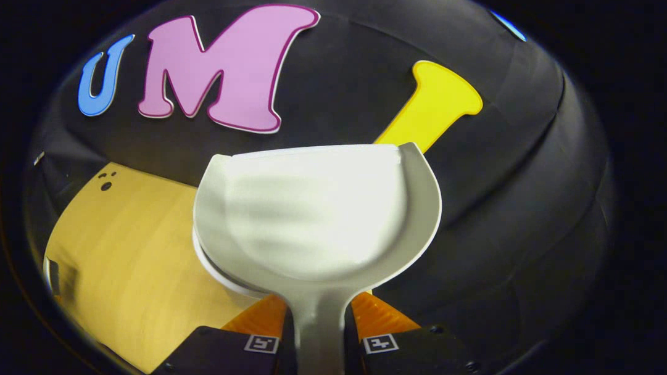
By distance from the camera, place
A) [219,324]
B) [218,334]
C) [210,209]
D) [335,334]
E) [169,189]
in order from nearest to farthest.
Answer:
1. [218,334]
2. [335,334]
3. [210,209]
4. [219,324]
5. [169,189]

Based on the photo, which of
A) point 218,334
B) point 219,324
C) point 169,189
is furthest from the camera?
point 169,189

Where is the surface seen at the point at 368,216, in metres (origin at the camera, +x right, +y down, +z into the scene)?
(0.029, 0.027, 0.162)

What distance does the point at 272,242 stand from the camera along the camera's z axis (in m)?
0.149

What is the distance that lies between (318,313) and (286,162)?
14.5 centimetres

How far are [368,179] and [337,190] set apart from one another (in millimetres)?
30

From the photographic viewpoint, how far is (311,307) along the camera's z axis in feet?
0.321

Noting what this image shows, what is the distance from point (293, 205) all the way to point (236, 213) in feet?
0.173

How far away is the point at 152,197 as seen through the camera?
0.334 m

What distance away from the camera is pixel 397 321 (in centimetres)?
8.0

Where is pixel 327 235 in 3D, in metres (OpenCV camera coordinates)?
(-0.005, 0.044, 0.155)

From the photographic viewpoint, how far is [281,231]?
6.09 inches

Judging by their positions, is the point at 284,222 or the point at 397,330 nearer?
the point at 397,330

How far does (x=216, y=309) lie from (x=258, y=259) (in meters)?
0.220

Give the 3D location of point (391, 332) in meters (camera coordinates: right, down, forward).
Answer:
(0.031, 0.080, 0.069)

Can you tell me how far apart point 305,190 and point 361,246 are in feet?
0.238

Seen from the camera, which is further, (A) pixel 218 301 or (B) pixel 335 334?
(A) pixel 218 301

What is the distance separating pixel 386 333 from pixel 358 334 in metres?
0.014

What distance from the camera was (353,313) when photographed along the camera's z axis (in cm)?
9.1

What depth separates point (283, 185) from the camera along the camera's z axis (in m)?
0.173

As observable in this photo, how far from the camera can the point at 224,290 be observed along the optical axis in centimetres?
25.6

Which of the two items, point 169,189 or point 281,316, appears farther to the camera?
point 169,189

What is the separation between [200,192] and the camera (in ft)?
0.454
